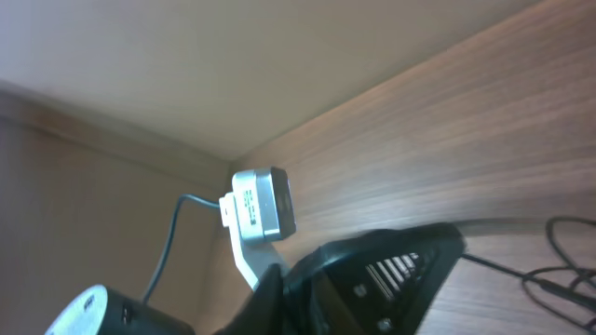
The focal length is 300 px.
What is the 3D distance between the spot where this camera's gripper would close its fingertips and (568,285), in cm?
34.0

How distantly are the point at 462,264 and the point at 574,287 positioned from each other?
0.336 ft

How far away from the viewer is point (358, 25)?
49.6 cm

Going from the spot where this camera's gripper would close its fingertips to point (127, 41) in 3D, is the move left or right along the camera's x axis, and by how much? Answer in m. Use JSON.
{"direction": "left", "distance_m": 0.330}

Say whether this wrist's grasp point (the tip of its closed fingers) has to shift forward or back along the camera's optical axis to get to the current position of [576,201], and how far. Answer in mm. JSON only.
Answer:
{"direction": "forward", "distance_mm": 211}

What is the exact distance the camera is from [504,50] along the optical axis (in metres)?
0.418

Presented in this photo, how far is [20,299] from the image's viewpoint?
708mm

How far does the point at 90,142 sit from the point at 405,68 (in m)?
0.849

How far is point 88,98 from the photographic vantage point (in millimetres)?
800

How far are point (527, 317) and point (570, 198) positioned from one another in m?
0.131

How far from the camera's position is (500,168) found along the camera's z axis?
0.373 m

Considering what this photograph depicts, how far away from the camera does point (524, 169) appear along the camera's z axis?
1.154 ft

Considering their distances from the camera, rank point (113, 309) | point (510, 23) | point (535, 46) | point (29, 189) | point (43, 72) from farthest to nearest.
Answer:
point (29, 189) → point (43, 72) → point (510, 23) → point (535, 46) → point (113, 309)

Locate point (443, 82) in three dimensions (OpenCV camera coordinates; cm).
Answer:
(23.8, -13.5, 48.1)

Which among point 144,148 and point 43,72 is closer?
point 43,72

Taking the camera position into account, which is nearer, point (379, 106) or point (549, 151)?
point (549, 151)

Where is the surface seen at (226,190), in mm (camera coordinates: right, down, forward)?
(-235, 82, 1042)

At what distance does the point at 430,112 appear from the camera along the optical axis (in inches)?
18.97

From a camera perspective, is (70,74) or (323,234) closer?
(323,234)

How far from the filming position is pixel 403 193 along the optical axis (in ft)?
1.555

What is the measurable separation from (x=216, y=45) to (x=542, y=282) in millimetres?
599

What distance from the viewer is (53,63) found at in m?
0.680

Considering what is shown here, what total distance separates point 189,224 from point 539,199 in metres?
0.888

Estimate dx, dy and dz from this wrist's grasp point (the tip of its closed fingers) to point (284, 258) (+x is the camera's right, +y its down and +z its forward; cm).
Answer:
(-2.3, 16.6, 56.8)

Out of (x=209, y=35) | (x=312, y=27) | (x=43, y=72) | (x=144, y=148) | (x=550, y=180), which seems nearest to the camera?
(x=550, y=180)

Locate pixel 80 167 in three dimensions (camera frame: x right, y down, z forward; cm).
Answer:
(-59.4, 0.4, 82.9)

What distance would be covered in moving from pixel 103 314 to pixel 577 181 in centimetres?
42.2
